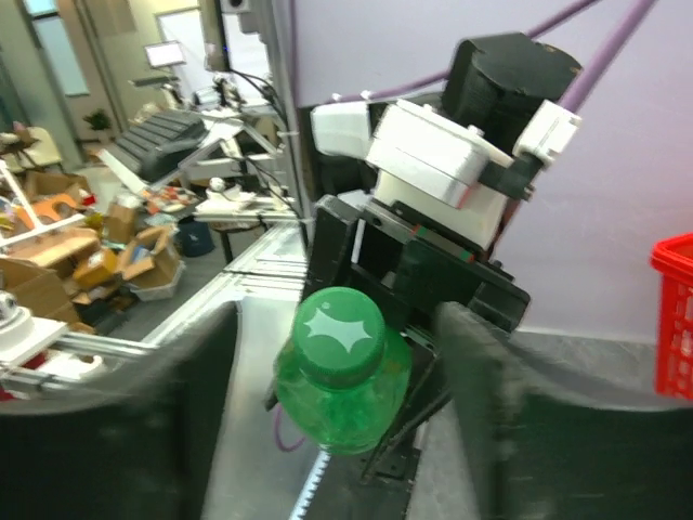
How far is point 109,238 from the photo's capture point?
290.5 cm

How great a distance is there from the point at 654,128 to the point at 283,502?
2.356 ft

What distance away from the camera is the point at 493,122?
211 millimetres

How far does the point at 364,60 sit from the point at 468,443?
0.696 metres

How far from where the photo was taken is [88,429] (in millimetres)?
62

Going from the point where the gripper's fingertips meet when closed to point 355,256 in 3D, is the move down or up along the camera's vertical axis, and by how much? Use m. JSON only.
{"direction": "up", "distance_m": 0.021}

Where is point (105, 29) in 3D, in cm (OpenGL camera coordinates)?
(-263.9, 255.7, -463.2)

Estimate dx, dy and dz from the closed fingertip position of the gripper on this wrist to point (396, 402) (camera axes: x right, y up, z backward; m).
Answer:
(0.024, -0.042, -0.031)

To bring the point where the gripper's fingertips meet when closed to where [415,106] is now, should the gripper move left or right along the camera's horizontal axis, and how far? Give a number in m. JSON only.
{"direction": "right", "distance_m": 0.028}

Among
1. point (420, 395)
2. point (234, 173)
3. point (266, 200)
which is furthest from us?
point (266, 200)

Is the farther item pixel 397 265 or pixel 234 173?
pixel 234 173

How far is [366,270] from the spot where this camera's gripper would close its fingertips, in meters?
0.097

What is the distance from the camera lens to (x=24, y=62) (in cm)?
477.2

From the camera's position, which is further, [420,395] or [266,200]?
[266,200]

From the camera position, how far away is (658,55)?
56.5 cm

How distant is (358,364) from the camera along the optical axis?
128mm

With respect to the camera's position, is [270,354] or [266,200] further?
[266,200]

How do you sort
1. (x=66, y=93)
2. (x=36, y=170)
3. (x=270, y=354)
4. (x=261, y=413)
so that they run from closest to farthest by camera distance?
(x=261, y=413) → (x=270, y=354) → (x=36, y=170) → (x=66, y=93)

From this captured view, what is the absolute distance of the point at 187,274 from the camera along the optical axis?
2881 millimetres

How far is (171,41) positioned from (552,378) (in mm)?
4725

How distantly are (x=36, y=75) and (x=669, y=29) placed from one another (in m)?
6.175

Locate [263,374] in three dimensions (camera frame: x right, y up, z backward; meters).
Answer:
(-0.139, -0.194, -0.729)

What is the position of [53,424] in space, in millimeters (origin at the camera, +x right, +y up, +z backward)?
(-38, -21, -55)

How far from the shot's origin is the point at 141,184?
2.075ft

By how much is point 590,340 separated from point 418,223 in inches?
25.10

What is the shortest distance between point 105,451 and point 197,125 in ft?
2.390

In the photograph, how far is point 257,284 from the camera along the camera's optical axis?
1.014 meters
